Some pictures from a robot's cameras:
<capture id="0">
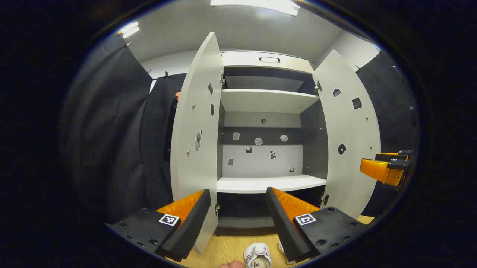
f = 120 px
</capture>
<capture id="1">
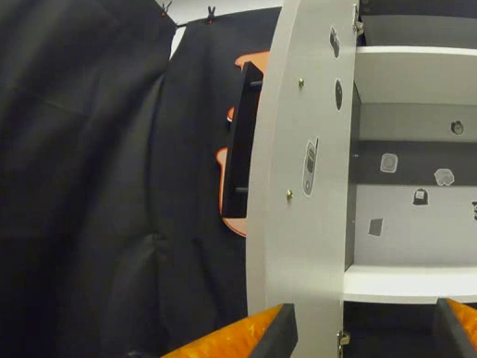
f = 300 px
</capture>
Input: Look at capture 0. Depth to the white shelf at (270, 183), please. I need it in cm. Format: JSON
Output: {"estimate_cm": 49.1}
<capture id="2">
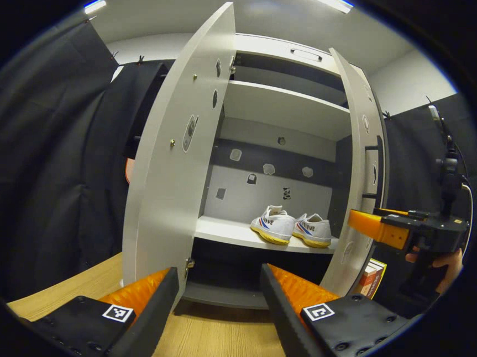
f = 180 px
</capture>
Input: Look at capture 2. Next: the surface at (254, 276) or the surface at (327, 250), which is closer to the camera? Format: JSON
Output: {"estimate": "surface at (327, 250)"}
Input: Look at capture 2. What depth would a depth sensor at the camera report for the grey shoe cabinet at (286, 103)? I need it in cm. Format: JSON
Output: {"estimate_cm": 51.2}
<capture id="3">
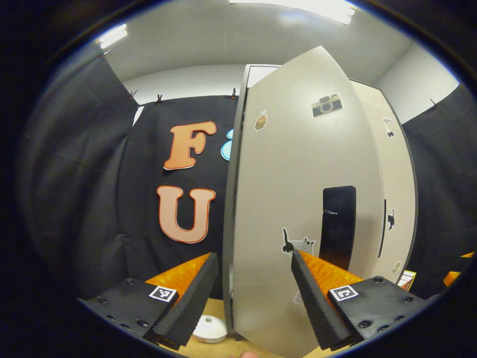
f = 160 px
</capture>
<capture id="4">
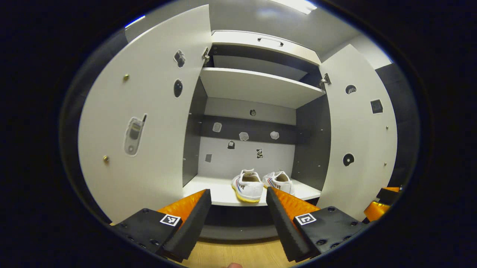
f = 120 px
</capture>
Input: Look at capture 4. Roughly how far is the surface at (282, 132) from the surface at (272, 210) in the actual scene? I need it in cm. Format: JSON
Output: {"estimate_cm": 56.0}
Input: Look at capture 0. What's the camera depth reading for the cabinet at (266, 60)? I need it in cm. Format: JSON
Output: {"estimate_cm": 51.2}
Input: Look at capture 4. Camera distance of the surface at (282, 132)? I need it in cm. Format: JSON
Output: {"estimate_cm": 61.1}
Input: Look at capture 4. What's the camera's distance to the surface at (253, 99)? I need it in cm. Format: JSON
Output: {"estimate_cm": 57.9}
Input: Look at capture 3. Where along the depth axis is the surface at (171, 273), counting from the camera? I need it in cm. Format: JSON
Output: {"estimate_cm": 9.4}
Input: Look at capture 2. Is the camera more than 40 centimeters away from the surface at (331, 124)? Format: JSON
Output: {"estimate": true}
